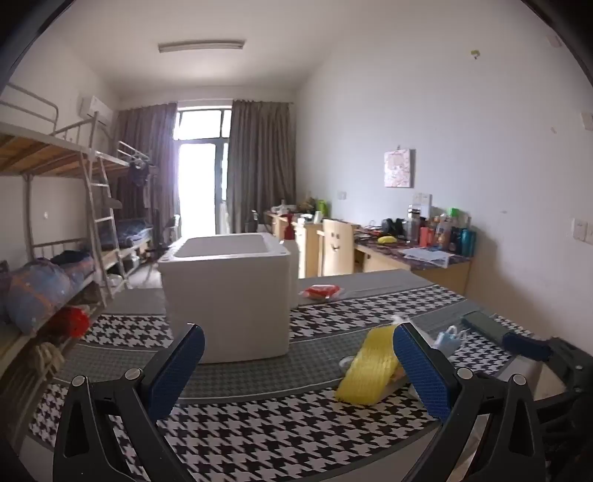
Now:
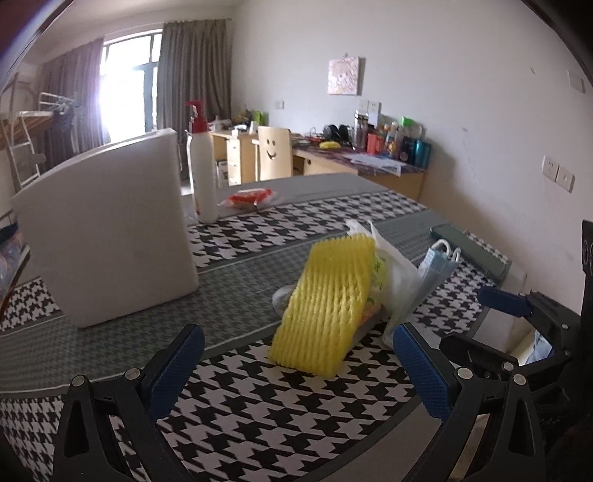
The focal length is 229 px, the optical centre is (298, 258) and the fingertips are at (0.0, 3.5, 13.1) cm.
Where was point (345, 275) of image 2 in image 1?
[387, 348]
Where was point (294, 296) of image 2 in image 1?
[354, 361]
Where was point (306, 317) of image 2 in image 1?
[361, 372]
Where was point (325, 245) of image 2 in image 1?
[377, 331]
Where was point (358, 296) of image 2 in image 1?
[393, 359]
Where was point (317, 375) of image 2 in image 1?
[364, 408]
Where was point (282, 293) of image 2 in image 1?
[346, 361]
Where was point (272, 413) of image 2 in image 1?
[333, 427]
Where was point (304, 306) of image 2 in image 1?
[360, 366]
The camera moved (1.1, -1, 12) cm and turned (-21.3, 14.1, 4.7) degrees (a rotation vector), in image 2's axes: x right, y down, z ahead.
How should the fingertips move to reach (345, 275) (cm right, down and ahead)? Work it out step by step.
Match in image 1: (387, 348)
Lens distortion: too large to triangulate
Depth ≈ 17.5 cm
Right of the camera = (x - centre x) * depth / focal length = (345 - 298) * 17.5 / 229 = 3.6 cm
Down from the camera = (y - centre y) * depth / focal length = (275 - 258) * 17.5 / 229 = 1.3 cm
Offset = (right, down, depth) - fingertips = (3.6, 1.3, 17.5) - (0.0, 3.5, 13.1) = (3.6, -2.2, 4.4) cm
Between the fingers? no
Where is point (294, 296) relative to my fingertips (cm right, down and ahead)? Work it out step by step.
Match in image 1: (354, 361)
Lens distortion: too large to triangulate
Depth ≈ 18.7 cm
Right of the camera = (x - centre x) * depth / focal length = (294 - 298) * 18.7 / 229 = -0.3 cm
Down from the camera = (y - centre y) * depth / focal length = (296 - 258) * 18.7 / 229 = 3.1 cm
Offset = (right, down, depth) - fingertips = (-0.3, 3.1, 18.7) - (0.0, 3.5, 13.1) = (-0.3, -0.4, 5.6) cm
Between the fingers? no
